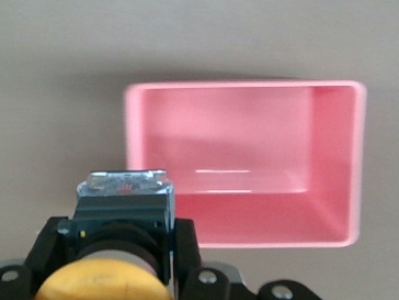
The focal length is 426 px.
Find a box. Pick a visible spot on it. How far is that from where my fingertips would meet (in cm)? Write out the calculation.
Where the fingertips would meet: at (123, 244), depth ~ 16.4 cm
Box: at (236, 225), depth ~ 30.4 cm
Forward = object depth - fingertip depth = 30.4 - 16.4 = 14.0 cm
Right of the fingertips ~ 7.2 cm
Down from the fingertips ~ 3.8 cm
Straight-line distance = sqrt(forward**2 + right**2 + down**2) = sqrt(14.0**2 + 7.2**2 + 3.8**2) = 16.2 cm
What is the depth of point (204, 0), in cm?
32.3
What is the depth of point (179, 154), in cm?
33.9
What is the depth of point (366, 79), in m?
0.328
